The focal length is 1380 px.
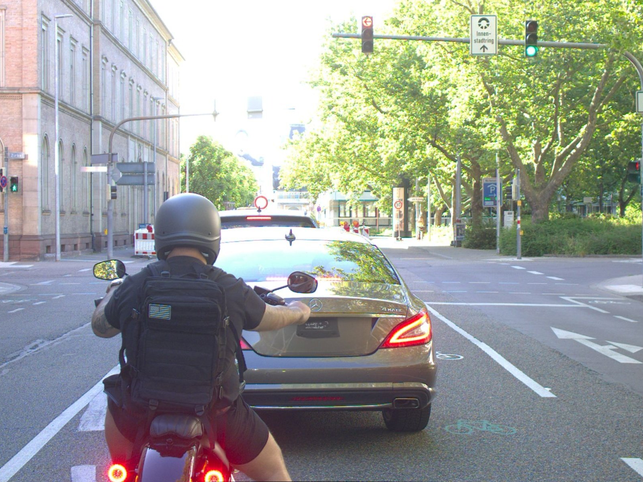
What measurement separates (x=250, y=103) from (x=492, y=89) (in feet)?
33.4

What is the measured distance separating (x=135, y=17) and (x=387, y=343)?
62891mm

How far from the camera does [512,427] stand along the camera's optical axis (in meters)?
10.1

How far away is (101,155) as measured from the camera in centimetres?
5983

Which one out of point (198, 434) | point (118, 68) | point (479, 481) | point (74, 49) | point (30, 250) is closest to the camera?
point (198, 434)

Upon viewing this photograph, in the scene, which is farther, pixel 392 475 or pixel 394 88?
pixel 394 88

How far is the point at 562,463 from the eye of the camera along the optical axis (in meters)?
8.77

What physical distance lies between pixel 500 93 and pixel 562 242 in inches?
275

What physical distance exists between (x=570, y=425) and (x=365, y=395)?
2.43m

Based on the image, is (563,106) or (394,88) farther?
(394,88)

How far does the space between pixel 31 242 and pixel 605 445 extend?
1602 inches

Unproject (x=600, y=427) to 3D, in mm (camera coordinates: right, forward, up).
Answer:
(2058, 10184, -1372)

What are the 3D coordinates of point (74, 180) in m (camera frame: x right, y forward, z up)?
(-9.65, 53.76, 2.34)

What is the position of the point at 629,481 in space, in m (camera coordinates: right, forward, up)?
(1.82, 8.17, -1.42)

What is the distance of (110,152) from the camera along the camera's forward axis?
60642 millimetres

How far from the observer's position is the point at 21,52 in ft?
158

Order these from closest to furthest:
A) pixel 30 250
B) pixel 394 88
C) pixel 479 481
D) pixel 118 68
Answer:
pixel 479 481, pixel 30 250, pixel 118 68, pixel 394 88

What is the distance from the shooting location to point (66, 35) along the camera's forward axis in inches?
2024

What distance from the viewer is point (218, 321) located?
487 cm

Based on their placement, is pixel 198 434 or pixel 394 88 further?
pixel 394 88

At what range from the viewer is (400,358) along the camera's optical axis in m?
8.60

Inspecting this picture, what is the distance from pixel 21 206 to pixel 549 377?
37.1 m

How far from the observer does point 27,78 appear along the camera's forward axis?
48.2 meters
